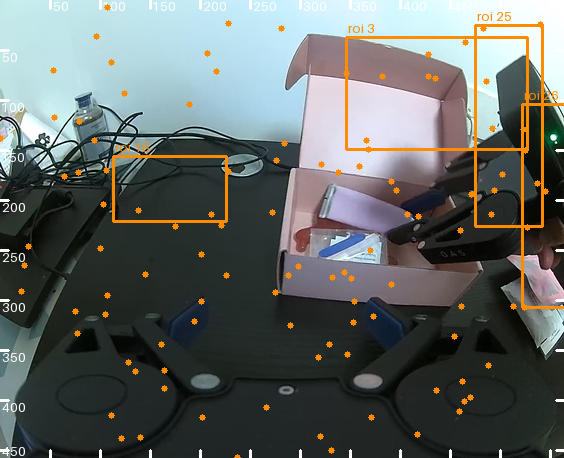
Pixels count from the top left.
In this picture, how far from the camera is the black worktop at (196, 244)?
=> 10.9 inches
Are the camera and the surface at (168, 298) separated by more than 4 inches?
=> Yes
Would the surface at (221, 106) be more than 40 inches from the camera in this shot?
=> No
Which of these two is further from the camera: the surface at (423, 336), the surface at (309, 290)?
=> The surface at (309, 290)
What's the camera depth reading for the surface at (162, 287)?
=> 9.2 inches
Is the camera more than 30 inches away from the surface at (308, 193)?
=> No
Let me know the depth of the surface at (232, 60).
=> 14.9 inches
